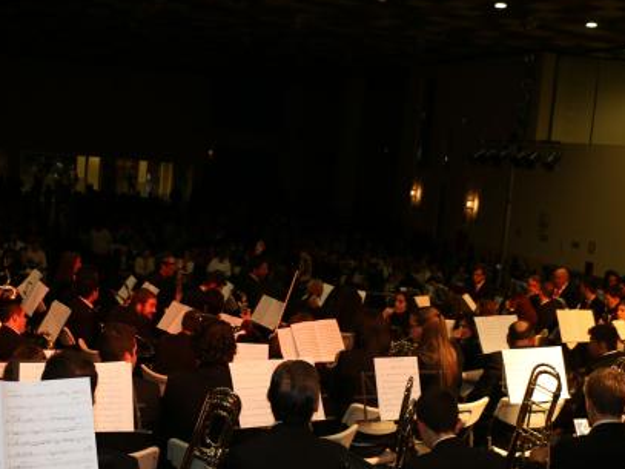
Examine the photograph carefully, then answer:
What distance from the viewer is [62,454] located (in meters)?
2.54

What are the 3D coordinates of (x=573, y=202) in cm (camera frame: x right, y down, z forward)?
(518, -64, 1579)

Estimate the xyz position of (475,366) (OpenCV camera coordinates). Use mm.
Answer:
(1729, 1405, 8413)

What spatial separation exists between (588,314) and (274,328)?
3487 mm

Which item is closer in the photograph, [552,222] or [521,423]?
[521,423]

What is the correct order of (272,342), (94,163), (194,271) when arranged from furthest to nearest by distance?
(94,163), (194,271), (272,342)

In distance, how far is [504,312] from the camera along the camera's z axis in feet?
31.2

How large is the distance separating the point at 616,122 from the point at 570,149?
1769 millimetres

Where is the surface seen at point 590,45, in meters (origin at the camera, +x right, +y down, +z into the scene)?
(5.42, -3.68, 15.55)

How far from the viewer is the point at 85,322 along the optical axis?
7.41 meters

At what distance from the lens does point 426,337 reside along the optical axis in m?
6.17

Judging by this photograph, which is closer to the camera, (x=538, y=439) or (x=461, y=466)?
(x=461, y=466)

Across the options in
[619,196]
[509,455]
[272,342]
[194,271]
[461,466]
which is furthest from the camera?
[619,196]

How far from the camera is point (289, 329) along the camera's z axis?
6361 mm

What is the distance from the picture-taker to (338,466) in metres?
3.21

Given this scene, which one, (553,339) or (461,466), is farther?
(553,339)

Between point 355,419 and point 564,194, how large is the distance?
1152 centimetres

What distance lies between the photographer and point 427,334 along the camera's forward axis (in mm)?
6174

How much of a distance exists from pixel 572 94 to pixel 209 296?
36.8ft

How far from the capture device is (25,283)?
819cm

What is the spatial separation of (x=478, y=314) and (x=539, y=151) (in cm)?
856

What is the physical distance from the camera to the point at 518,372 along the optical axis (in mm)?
5575

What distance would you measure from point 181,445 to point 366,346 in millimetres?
2322
